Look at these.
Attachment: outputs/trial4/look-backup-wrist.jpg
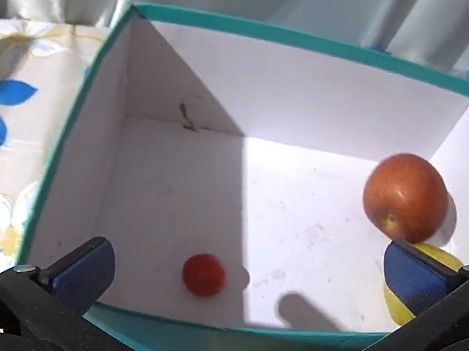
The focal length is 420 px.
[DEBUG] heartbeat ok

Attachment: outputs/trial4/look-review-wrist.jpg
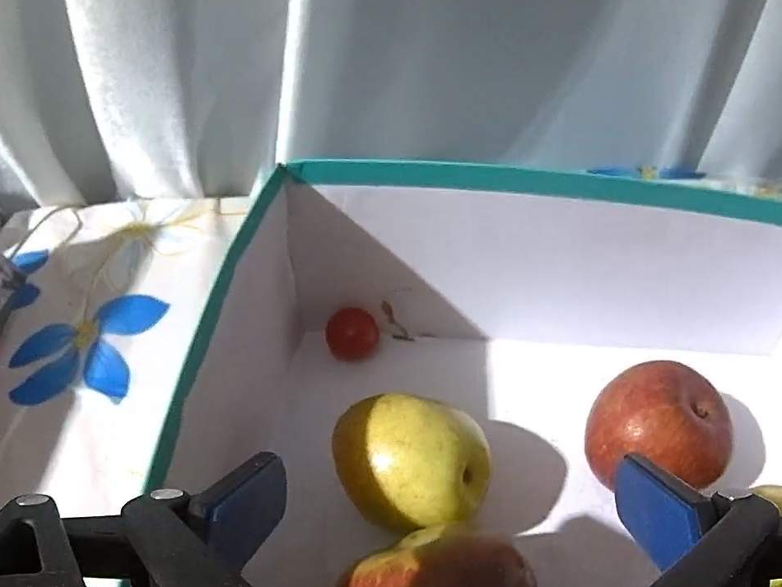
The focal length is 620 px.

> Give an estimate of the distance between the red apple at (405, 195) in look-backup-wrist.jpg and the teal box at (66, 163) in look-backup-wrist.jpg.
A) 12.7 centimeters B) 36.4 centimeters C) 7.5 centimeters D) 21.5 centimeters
D
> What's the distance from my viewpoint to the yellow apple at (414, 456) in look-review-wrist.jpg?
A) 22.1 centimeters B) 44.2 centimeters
A
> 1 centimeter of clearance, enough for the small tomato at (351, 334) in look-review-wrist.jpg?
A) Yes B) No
B
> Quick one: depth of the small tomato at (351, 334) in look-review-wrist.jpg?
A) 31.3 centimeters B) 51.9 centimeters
A
